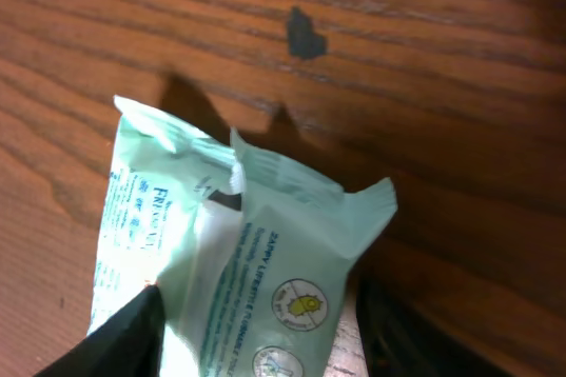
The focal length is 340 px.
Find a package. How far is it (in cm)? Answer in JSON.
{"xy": [232, 227], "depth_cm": 8.1}
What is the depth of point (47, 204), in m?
0.14
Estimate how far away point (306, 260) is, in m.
0.08
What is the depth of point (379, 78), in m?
0.09
